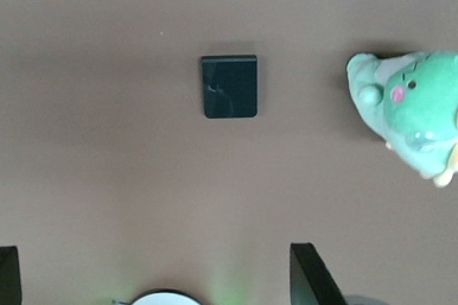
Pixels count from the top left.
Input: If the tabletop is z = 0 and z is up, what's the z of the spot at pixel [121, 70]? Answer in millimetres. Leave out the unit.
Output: 0
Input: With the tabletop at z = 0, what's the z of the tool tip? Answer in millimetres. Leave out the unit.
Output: 447
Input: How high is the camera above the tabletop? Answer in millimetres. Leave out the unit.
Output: 577
